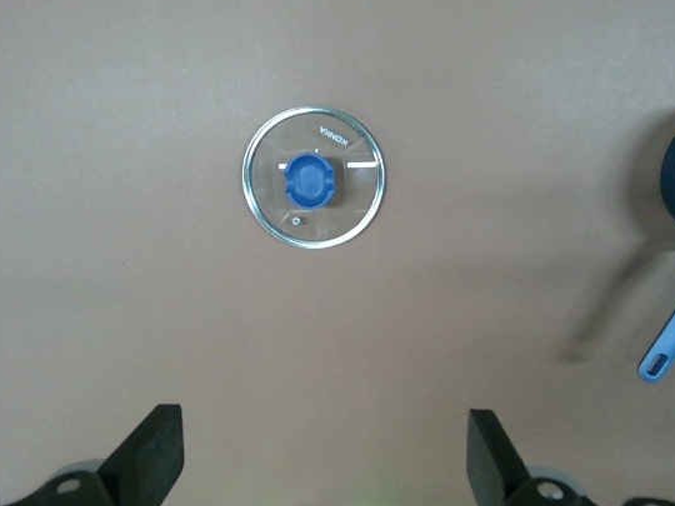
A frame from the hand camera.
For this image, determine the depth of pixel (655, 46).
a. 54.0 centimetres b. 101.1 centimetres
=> a. 54.0 centimetres
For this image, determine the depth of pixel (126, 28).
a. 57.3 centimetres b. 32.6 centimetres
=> a. 57.3 centimetres
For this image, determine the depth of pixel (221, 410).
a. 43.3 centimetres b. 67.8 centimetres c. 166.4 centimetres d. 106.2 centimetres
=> b. 67.8 centimetres
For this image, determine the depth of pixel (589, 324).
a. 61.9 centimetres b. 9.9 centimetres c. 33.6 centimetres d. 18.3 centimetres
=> a. 61.9 centimetres
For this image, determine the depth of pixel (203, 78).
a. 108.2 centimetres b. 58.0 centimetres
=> b. 58.0 centimetres
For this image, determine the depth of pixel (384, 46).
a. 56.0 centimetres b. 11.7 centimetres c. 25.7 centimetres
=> a. 56.0 centimetres
